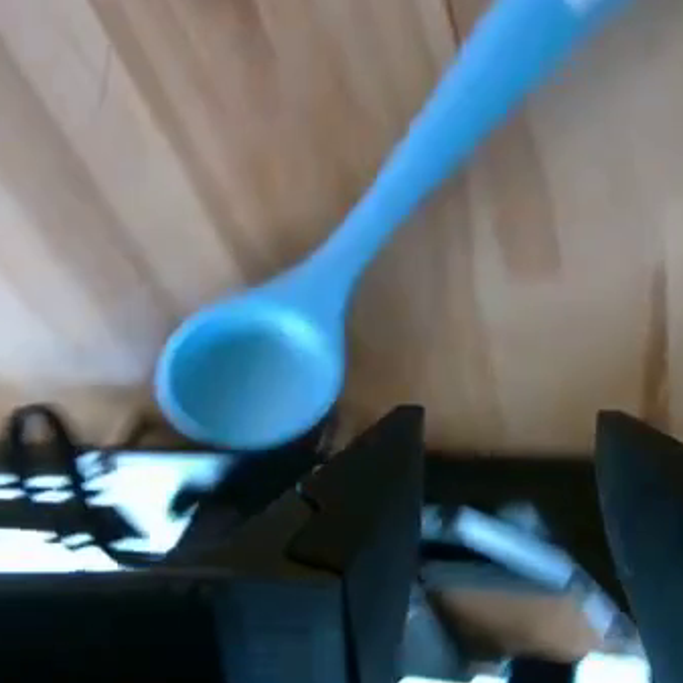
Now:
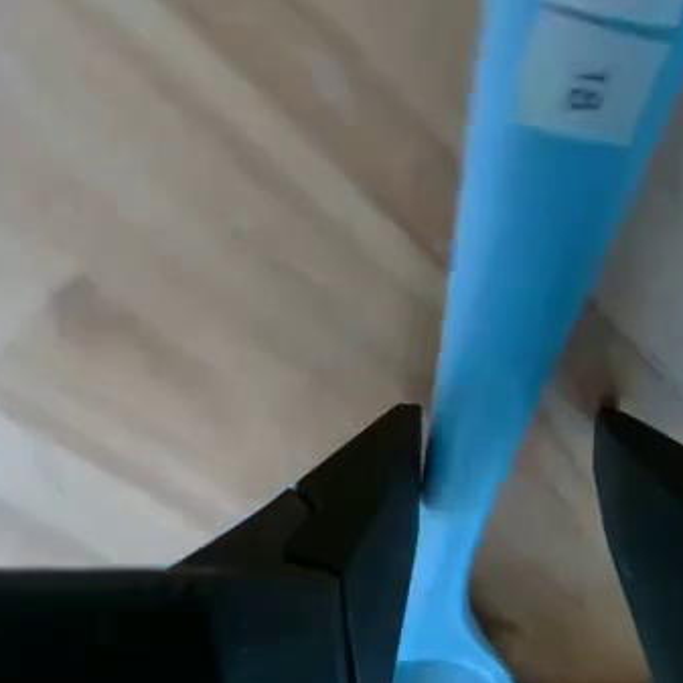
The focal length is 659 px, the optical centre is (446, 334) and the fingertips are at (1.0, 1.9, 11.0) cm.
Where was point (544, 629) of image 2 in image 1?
[384, 366]
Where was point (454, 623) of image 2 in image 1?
[327, 313]
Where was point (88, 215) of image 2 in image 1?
out of view
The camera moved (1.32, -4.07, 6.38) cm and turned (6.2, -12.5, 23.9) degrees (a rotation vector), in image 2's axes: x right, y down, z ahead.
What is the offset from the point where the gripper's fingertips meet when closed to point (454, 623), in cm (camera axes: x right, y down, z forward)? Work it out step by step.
Same point in image 1: (327, 313)
Lens distortion: small
Without the rotation = (327, 313) rotated by (-6.2, 12.5, -23.9) degrees = (484, 403)
Parallax in y = 403 - 623 = -220 px
Pixels from centre = 403 - 334 = 69 px
Depth = (focal length × move down - pixels from centre × move ahead) / parallax = (659 × (-4.07) - 69 × 6.38) / (-220) = (-2682.13 - 440.22) / (-220) = -3122.35 / (-220) = 14.2 cm
Right of the camera = (x - centre x) × depth / focal length = (454 - 446) × 14.2 / 659 = 0.2 cm
Down from the camera = (y - centre y) × depth / focal length = (623 - 334) × 14.2 / 659 = 6.2 cm
Offset = (right, down, depth) - fingertips = (0.2, 6.2, 14.2) - (1.0, 1.9, 11.0) = (-0.8, 4.3, 3.2) cm
Would the fingertips close on that exact spot? no
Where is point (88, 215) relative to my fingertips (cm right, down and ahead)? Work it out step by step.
Same point in image 1: out of view, so can't triangulate
Depth by eye ≈ 9.1 cm
Right of the camera = (x - centre x) × depth / focal length = (88 - 446) × 9.1 / 659 = -4.9 cm
Down from the camera = (y - centre y) × depth / focal length = (215 - 334) × 9.1 / 659 = -1.6 cm
Offset = (right, down, depth) - fingertips = (-4.9, -1.6, 9.1) - (1.0, 1.9, 11.0) = (-5.9, -3.5, -1.9) cm
Would the fingertips close on that exact spot? no
